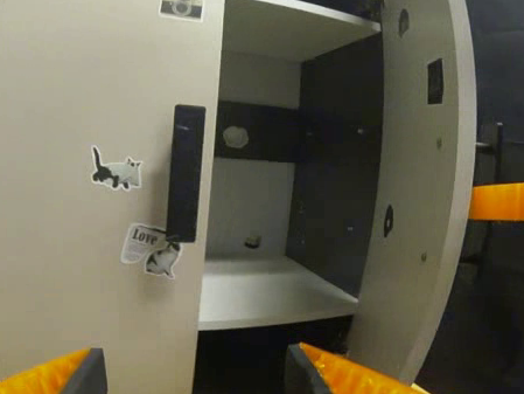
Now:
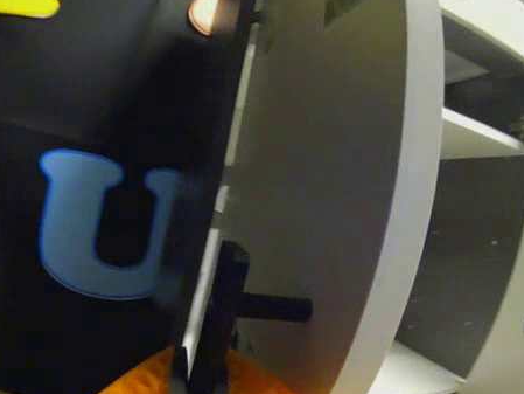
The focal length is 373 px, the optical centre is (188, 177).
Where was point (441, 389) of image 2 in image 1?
[332, 311]
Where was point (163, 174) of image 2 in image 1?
hidden
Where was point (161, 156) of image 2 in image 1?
hidden
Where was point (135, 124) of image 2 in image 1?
hidden
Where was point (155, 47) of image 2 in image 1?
hidden
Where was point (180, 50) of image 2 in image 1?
hidden
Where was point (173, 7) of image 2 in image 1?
out of view
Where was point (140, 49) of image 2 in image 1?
hidden
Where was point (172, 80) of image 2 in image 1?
hidden
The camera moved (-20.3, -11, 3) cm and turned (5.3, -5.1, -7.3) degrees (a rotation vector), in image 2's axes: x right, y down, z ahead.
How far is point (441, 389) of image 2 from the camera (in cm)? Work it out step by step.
Same point in image 1: (332, 311)
Lens distortion: too large to triangulate
Depth ≈ 42.0 cm
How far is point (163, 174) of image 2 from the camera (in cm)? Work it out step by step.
Same point in image 1: hidden, so can't triangulate
Depth ≈ 73.9 cm
